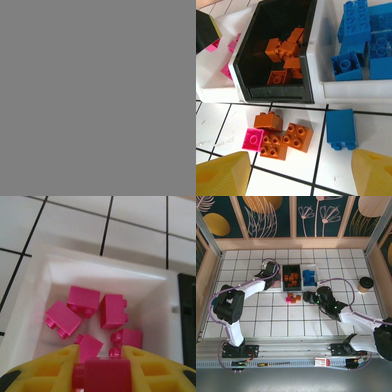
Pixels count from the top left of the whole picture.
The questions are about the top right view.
lateral correction for the black tray @ <307, 87>: right
remaining stroke from the gripper tips to the black tray @ <307, 87>: 12.5 cm
